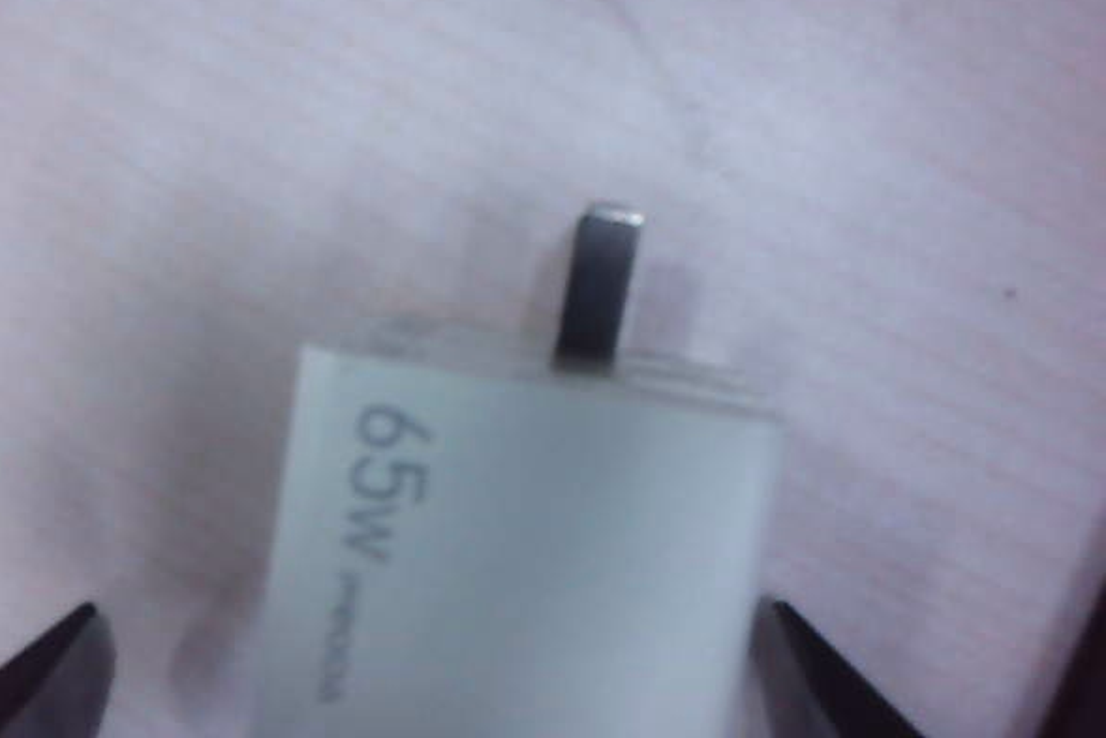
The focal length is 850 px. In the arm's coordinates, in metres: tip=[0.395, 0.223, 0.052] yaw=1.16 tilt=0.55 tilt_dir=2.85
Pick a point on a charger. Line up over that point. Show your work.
Charger: pixel (526, 551)
Where the gripper would land: (436, 617)
Error right in the picture ~ 0.012 m
Error up in the picture ~ 0.016 m
Picture right, in the arm's axes = (cos(yaw), sin(yaw)) = (cos(1.16), sin(1.16)) = (0.399, 0.917)
Picture up, in the arm's axes = (-sin(yaw), cos(yaw)) = (-0.917, 0.399)
Move = error right * picture right + error up * picture up = 0.012 * (0.399, 0.917) + 0.016 * (-0.917, 0.399) = (-0.010, 0.017) m
Target = tip + move = (0.395, 0.223) + (-0.010, 0.017) = (0.385, 0.240) m
Distance to move = sqrt((-0.010)**2 + 0.017**2) = 0.01972 m
Lined up before the move (within 0.02 m)? 0.01972 < 0.02, so yes
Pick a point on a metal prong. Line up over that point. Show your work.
Metal prong: pixel (599, 280)
Where the gripper would land: (436, 617)
Error right in the picture ~ 0.018 m
Error up in the picture ~ 0.037 m
Picture right, in the arm's axes = (cos(yaw), sin(yaw)) = (cos(1.16), sin(1.16)) = (0.399, 0.917)
Picture up, in the arm's axes = (-sin(yaw), cos(yaw)) = (-0.917, 0.399)
Move = error right * picture right + error up * picture up = 0.018 * (0.399, 0.917) + 0.037 * (-0.917, 0.399) = (-0.027, 0.031) m
Target = tip + move = (0.395, 0.223) + (-0.027, 0.031) = (0.368, 0.254) m
Distance to move = sqrt((-0.027)**2 + 0.031**2) = 0.041 m
Lined up before the move (within 0.02 m)? 0.041 >= 0.02, so no
